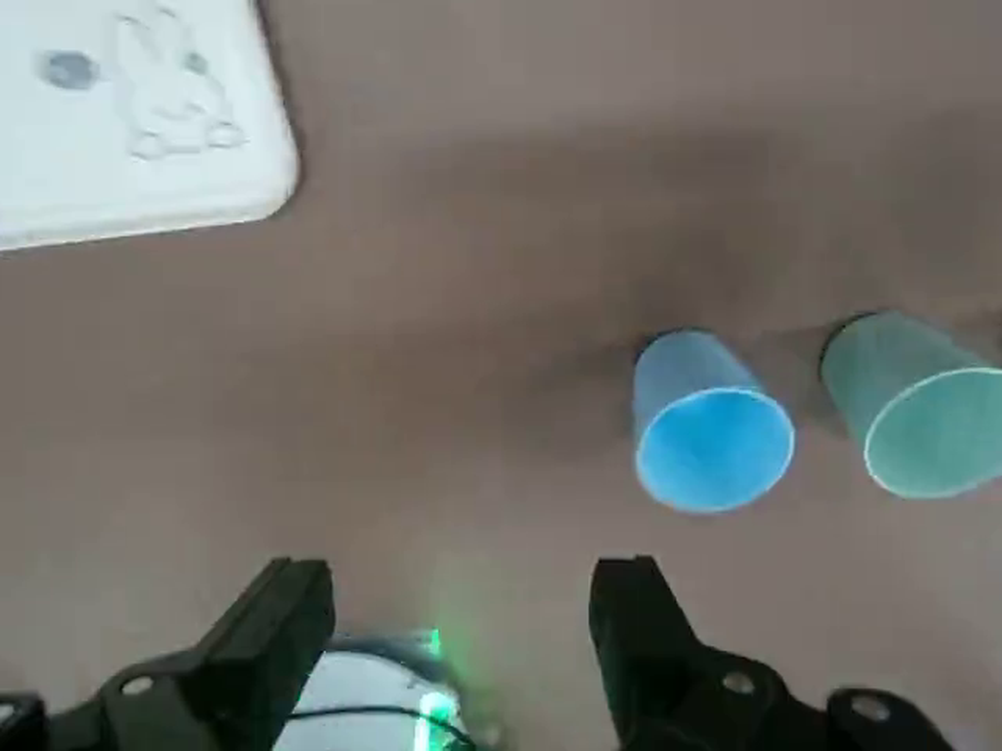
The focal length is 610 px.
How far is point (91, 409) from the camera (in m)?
0.40
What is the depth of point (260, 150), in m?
0.31
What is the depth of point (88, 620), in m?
0.52
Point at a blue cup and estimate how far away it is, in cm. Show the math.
Position in the image: (706, 420)
Endpoints: (713, 334), (713, 512)
Size in the image = 512 − 334 = 178 px
Physical size ≈ 10.0 cm
Distance = focal length × physical size / size in the image = 610 × 10.0 / 178 = 34.3 cm
